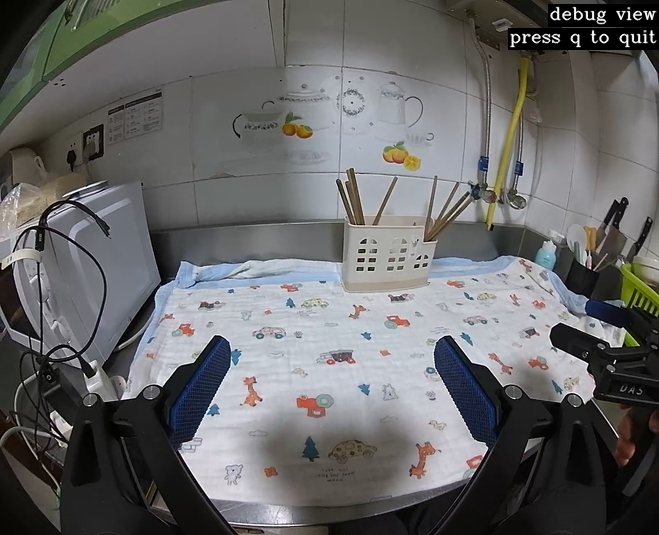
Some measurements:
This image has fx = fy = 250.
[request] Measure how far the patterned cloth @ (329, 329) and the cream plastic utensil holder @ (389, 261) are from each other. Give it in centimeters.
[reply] 18.1
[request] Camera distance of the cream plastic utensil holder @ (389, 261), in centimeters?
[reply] 48.9
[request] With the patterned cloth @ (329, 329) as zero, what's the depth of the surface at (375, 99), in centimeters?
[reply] 6.2
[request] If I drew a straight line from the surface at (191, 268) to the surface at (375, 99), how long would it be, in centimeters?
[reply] 56.9
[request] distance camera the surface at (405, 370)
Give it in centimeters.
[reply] 32.9
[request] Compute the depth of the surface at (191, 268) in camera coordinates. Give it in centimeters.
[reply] 52.6
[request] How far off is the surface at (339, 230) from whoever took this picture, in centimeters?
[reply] 56.6
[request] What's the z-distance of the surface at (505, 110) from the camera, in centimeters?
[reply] 50.1
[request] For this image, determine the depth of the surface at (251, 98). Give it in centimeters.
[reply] 43.0
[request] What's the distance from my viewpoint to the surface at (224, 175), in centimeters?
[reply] 49.5
